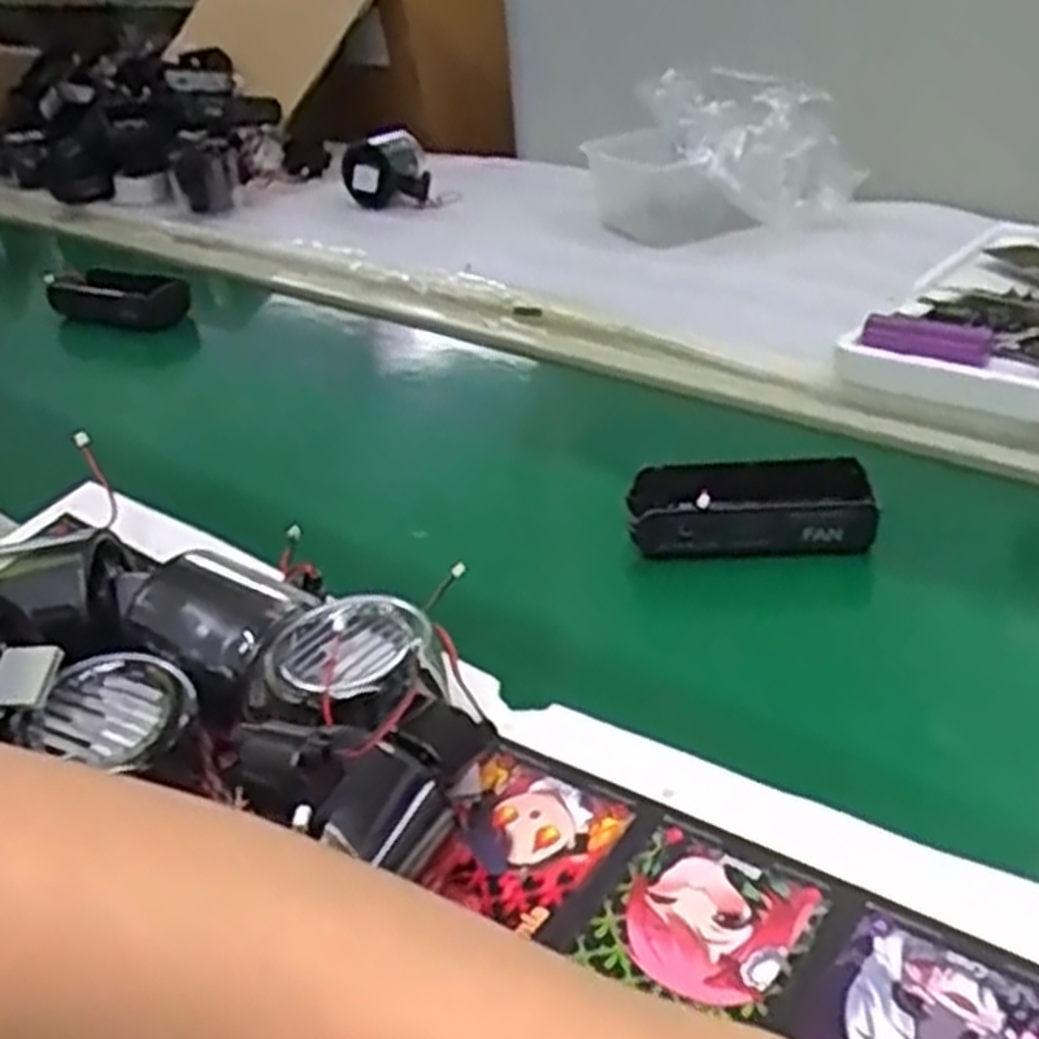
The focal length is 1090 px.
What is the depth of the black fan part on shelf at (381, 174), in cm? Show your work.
Edges: (341, 172), (429, 172)
Real size ≈ 7.7 cm
Apparent size = 429 - 341 = 88 px
Distance from the camera = focal length × real size / apparent size = 1090 × 7.7 / 88 = 95.4 cm
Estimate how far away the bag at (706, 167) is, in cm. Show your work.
Edges: (601, 216), (867, 172)
Real size ≈ 20.6 cm
Apparent size = √((867 - 601)² + (216 - 172)²) = 270 px
Distance from the camera = focal length × real size / apparent size = 1090 × 20.6 / 270 = 83.2 cm
